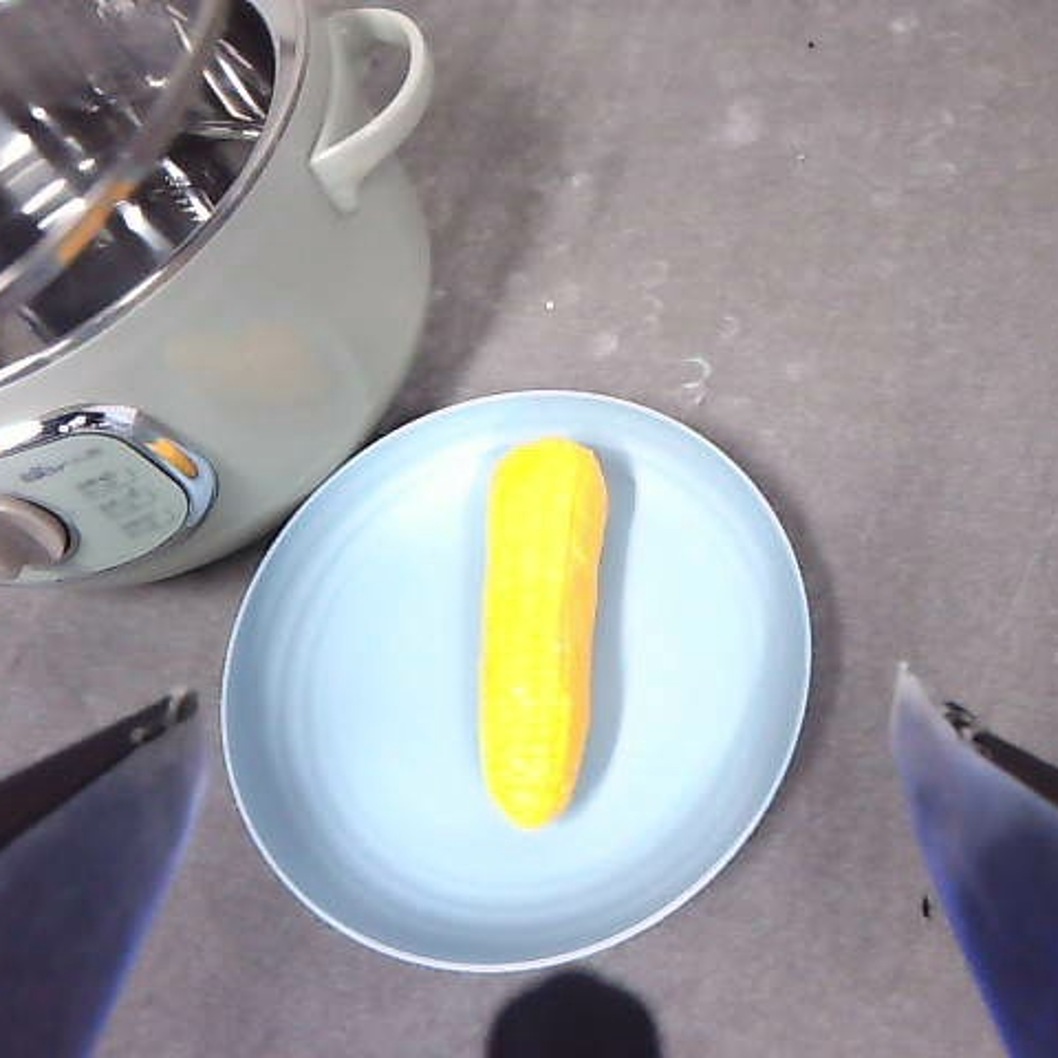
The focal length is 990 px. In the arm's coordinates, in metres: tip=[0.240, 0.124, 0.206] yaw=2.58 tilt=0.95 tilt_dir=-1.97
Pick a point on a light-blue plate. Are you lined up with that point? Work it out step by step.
Light-blue plate: pixel (543, 893)
Spot straight below the gripper: (690, 955)
Offset right in the picture ≈ -0.044 m
Offset up in the picture ≈ 0.017 m
Picture right, in the arm's axes = (cos(yaw), sin(yaw)) = (cos(2.58), sin(2.58)) = (-0.846, 0.533)
Picture up, in the arm's axes = (-sin(yaw), cos(yaw)) = (-0.533, -0.846)
Move = offset right × picture right + offset up × picture up = -0.044 × (-0.846, 0.533) + 0.017 × (-0.533, -0.846) = (0.028, -0.038) m
New position = tip + move = (0.240, 0.124) + (0.028, -0.038) = (0.268, 0.086) m
Length of the move = √(0.028² + (-0.038)²) = 0.047 m
Lined up (within 0.02 m)? 0.047 ≥ 0.02, so no
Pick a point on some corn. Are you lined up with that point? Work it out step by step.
Corn: pixel (547, 512)
Spot straight below the gripper: (690, 955)
Offset right in the picture ≈ -0.035 m
Offset up in the picture ≈ 0.129 m
Picture right, in the arm's axes = (cos(yaw), sin(yaw)) = (cos(2.58), sin(2.58)) = (-0.846, 0.533)
Picture up, in the arm's axes = (-sin(yaw), cos(yaw)) = (-0.533, -0.846)
Move = offset right × picture right + offset up × picture up = -0.035 × (-0.846, 0.533) + 0.129 × (-0.533, -0.846) = (-0.039, -0.128) m
New position = tip + move = (0.240, 0.124) + (-0.039, -0.128) = (0.201, -0.004) m
Length of the move = √((-0.039)² + (-0.128)²) = 0.134 m
Lined up (within 0.02 m)? 0.134 ≥ 0.02, so no
